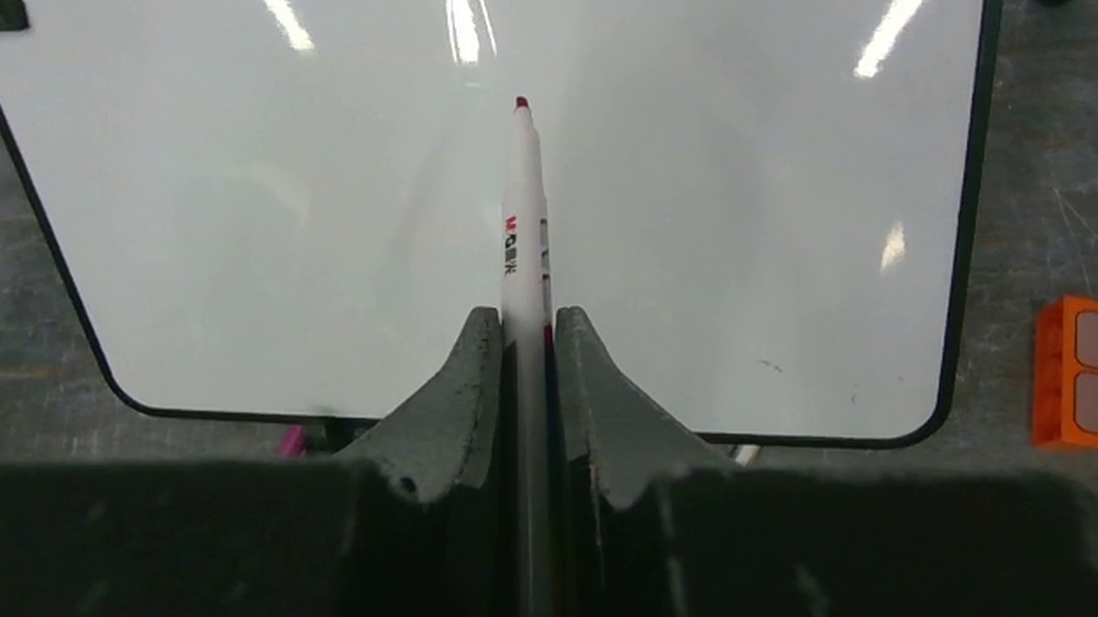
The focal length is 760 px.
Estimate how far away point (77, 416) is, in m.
0.443
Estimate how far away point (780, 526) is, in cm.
3.2
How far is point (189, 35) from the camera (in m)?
0.311
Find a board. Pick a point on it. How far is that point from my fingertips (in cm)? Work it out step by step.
Where the fingertips would meet: pixel (536, 324), depth ≈ 14.9 cm
Board: pixel (240, 114), depth ≈ 32.0 cm
Ahead = object depth - fingertip depth = 32.0 - 14.9 = 17.1 cm
Right of the fingertips ≈ -12.7 cm
Down from the fingertips ≈ -6.9 cm
Distance = sqrt(ahead^2 + right^2 + down^2) = sqrt(17.1^2 + (-12.7)^2 + (-6.9)^2) = 22.4 cm
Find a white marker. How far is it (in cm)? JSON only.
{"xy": [521, 228], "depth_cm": 15.8}
